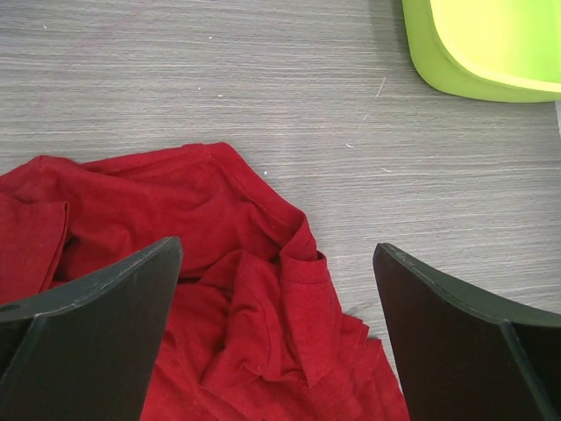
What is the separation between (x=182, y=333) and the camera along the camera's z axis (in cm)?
25.6

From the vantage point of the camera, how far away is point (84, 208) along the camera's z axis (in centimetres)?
28.7

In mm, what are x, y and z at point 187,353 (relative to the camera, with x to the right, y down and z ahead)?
(-70, 106, 252)

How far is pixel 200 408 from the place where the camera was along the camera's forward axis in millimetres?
266

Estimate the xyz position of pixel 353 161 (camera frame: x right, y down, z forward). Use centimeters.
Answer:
(7.6, -5.1, 36.2)

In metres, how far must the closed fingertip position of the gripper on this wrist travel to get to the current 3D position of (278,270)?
0.152

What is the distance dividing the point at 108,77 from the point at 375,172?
0.283 m

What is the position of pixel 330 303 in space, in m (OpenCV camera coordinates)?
(0.041, 0.080, 0.294)

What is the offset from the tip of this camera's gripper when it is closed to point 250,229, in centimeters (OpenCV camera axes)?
(-2.6, 0.0, 16.3)

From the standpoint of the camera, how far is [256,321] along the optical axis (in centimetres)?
27.0

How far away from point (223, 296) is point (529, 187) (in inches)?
14.57

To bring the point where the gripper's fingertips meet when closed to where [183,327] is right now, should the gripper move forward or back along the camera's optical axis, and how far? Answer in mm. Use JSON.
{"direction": "forward", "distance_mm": 109}

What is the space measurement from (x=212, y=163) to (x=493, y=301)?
0.273m

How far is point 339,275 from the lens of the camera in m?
0.343

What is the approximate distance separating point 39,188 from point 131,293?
0.232 metres

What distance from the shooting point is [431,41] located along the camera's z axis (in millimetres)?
330

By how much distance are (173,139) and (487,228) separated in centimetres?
35.0

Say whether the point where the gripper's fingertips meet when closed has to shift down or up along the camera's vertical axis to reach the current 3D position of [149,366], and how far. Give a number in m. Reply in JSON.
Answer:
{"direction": "down", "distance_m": 0.036}

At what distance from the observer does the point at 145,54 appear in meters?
0.337

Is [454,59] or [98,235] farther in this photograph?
[454,59]

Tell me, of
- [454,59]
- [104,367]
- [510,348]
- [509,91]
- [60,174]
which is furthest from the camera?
[509,91]

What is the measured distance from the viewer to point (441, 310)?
0.088 metres

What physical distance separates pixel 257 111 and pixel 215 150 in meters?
0.064

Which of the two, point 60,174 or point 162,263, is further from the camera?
point 60,174

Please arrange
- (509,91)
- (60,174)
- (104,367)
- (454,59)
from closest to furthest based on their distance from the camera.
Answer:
(104,367)
(60,174)
(454,59)
(509,91)

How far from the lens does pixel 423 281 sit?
9.8 cm

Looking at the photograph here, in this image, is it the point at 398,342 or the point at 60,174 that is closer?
the point at 398,342
